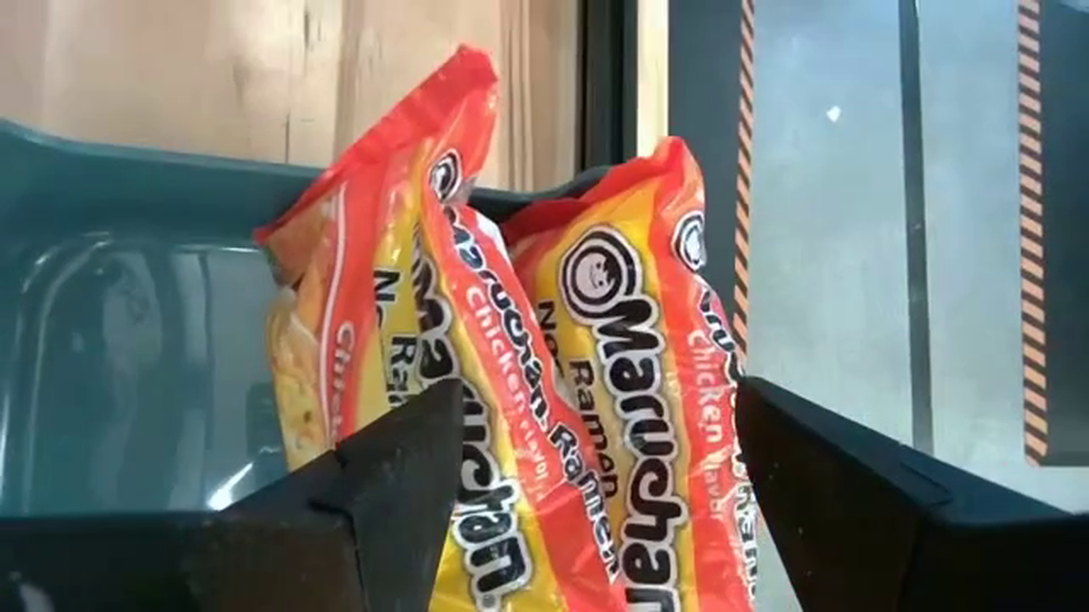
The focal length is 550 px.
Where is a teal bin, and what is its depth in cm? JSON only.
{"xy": [142, 427], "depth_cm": 17.6}
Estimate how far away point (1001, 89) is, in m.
1.657
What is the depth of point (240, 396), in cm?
18.7
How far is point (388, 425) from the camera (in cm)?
8.0
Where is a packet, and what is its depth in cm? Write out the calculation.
Pixel: (606, 247)
Edge pixels: (582, 416), (739, 364)
Apparent size = sqrt((739 - 582)**2 + (416 - 364)**2) = 165 px
Real size ~ 3.9 cm
Depth = focal length * real size / apparent size = 550 * 3.9 / 165 = 13.0 cm
